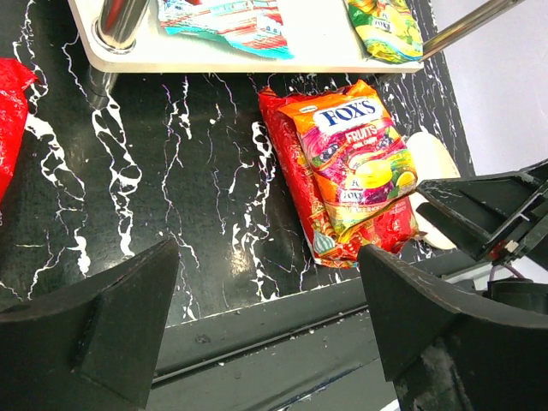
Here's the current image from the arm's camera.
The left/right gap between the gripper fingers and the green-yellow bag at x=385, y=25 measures 14.1 centimetres right.
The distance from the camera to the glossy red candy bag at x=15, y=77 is 22.2 centimetres.
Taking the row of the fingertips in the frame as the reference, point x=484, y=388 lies below it.
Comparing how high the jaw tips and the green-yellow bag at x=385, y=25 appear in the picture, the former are lower.
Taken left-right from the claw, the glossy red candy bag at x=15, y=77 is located 17.3 centimetres left.
